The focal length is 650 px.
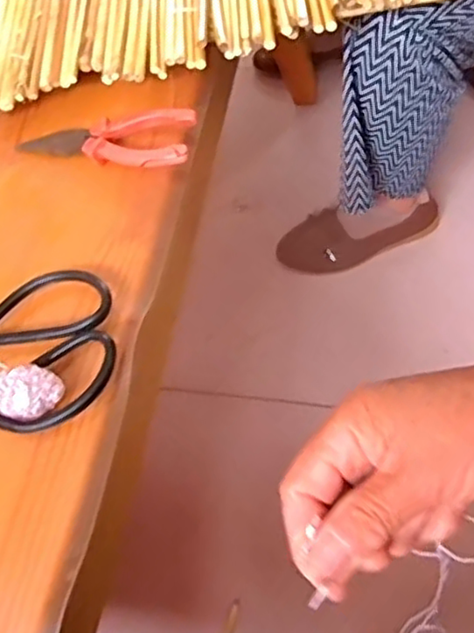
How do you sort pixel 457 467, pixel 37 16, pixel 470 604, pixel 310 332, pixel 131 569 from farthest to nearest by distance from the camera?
pixel 310 332
pixel 131 569
pixel 470 604
pixel 37 16
pixel 457 467

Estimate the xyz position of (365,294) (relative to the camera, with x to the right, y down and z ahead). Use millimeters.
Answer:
(174, -30, 870)

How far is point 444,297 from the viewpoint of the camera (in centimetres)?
85.6

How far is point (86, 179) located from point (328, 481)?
1.131ft

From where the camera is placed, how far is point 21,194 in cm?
53.3

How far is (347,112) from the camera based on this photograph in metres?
0.660

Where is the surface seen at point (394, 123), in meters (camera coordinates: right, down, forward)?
(0.165, -0.202, 0.651)

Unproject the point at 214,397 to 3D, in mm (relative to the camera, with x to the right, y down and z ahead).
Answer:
(-25, 101, 895)

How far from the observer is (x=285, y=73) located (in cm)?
102.4

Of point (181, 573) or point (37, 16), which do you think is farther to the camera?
point (181, 573)

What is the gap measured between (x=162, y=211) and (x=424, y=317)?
0.468m

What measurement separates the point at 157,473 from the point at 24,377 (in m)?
0.454

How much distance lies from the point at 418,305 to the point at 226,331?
0.280 meters

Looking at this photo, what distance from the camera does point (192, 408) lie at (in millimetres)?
887

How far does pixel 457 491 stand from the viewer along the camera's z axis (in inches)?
9.55

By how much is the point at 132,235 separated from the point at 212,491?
18.24 inches

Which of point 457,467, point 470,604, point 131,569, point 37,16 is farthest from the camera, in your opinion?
point 131,569

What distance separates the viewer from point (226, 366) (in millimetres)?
912

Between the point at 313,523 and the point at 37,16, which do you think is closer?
the point at 313,523

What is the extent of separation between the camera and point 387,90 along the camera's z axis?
61.2cm

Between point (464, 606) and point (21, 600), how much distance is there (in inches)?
19.20

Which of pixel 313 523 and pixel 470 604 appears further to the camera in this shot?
pixel 470 604

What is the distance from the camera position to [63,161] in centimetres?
53.3
